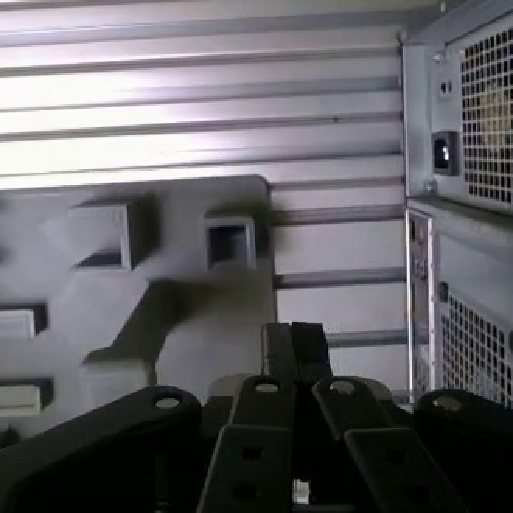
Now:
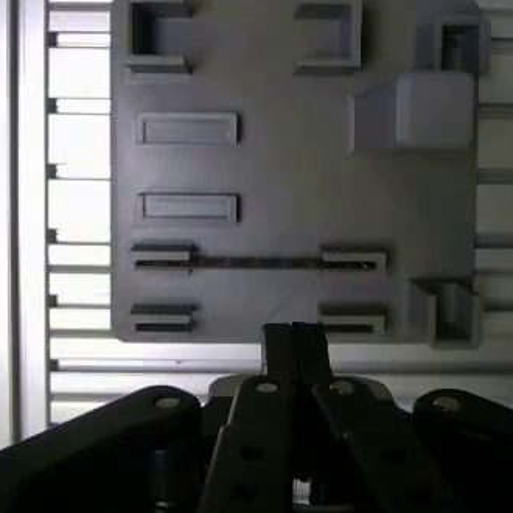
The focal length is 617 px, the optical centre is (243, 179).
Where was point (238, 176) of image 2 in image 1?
[42, 363]
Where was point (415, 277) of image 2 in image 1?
hidden
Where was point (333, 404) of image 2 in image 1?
on the gripper
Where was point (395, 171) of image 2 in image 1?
[195, 349]
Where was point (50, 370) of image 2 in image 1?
out of view
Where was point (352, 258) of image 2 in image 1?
hidden
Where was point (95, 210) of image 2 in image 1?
out of view
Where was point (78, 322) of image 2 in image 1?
out of view
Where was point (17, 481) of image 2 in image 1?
on the gripper
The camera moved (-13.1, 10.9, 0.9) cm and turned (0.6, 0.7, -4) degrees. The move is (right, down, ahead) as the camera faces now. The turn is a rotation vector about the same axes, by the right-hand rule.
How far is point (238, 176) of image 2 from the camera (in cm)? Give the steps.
In image 1: (42, 363)
Lens distortion: small
With the camera's turn undone = (42, 363) rotated by (-0.6, -0.7, 4) degrees = (20, 356)
Parallax in x = 20 − 238 = -218 px
Pixels from centre = 20 − 243 = -223 px
Depth = (focal length × move right − pixels from centre × move ahead) / parallax = (617 × (-13.1) − (-223) × 0.9) / (-218) = (-8082.7 − (-200.7)) / (-218) = -7882 / (-218) = 36.2 cm
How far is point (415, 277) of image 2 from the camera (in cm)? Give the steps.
In image 1: hidden, so can't triangulate
Estimated depth ≈ 36.7 cm
